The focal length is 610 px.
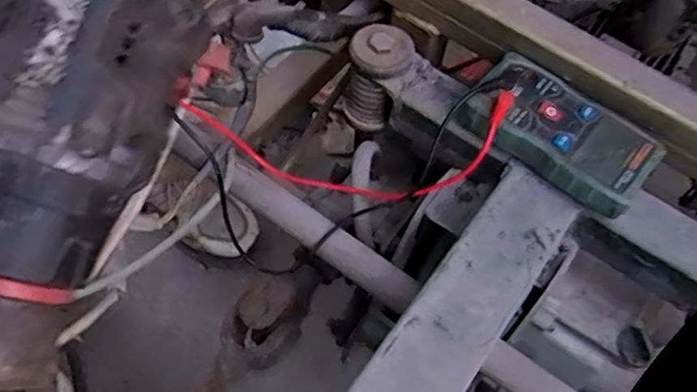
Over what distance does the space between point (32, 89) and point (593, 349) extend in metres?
0.404

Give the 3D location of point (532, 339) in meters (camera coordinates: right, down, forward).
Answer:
(0.138, 0.108, 0.455)

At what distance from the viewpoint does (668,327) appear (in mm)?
458

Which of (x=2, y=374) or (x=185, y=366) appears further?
(x=185, y=366)

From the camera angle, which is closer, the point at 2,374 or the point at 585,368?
the point at 2,374

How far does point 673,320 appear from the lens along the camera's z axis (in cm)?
45.4

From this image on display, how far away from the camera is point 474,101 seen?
0.361 meters

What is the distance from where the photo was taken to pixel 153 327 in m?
0.743

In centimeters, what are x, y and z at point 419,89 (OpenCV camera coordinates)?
(4.7, -7.0, 39.8)

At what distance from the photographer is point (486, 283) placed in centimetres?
33.5

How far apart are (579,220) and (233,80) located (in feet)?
0.779

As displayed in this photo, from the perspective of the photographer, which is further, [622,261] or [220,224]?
[220,224]

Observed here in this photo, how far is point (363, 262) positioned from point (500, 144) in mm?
115

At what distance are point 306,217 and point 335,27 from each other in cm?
13.4

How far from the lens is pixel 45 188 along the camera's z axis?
0.168 meters

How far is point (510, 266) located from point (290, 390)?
0.406 meters

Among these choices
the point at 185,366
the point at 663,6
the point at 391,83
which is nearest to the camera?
the point at 391,83

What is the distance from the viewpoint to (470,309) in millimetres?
326

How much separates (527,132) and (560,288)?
0.148m

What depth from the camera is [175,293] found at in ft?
2.505

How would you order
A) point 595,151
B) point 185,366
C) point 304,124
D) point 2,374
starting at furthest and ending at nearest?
point 304,124
point 185,366
point 595,151
point 2,374

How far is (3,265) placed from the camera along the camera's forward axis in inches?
6.46

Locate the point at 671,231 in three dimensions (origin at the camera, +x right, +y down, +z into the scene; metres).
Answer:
(0.186, 0.020, 0.349)
